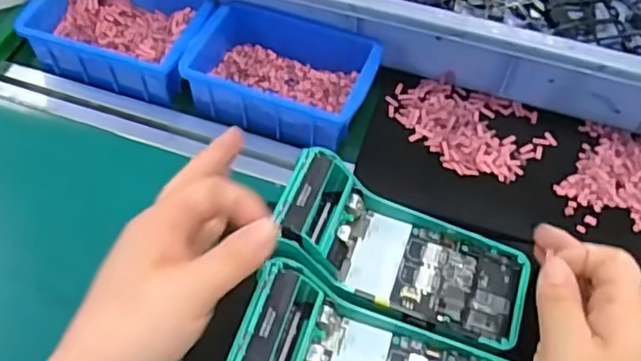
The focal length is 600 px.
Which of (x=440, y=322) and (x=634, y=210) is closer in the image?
(x=440, y=322)

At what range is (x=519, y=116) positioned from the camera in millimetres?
509

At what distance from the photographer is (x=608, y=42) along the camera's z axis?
546 mm

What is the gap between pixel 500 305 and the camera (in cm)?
39.6

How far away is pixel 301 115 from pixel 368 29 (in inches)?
3.77

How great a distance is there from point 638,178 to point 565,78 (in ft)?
0.311

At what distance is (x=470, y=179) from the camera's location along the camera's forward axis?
0.470 m

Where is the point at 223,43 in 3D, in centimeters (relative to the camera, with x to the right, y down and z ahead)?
(-8.4, -11.8, 51.5)

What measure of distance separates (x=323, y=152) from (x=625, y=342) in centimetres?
20.3

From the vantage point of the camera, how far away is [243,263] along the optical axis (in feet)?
0.960

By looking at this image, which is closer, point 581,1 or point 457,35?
point 457,35

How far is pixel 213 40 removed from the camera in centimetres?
50.2

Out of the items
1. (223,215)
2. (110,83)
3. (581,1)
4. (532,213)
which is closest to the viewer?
(223,215)

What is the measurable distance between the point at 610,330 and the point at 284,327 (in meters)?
0.167

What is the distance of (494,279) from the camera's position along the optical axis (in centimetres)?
40.8

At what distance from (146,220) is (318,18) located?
0.903 feet

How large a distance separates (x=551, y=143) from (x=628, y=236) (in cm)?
9.2

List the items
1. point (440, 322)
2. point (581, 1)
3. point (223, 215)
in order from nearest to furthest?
1. point (223, 215)
2. point (440, 322)
3. point (581, 1)

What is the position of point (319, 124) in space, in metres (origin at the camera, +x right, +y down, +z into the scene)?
(-0.001, -0.043, 0.463)

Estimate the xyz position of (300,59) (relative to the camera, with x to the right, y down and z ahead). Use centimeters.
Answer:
(-1.9, -10.7, 53.0)

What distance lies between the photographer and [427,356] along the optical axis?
376 millimetres

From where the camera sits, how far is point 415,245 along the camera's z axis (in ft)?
1.378

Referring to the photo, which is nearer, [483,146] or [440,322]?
[440,322]
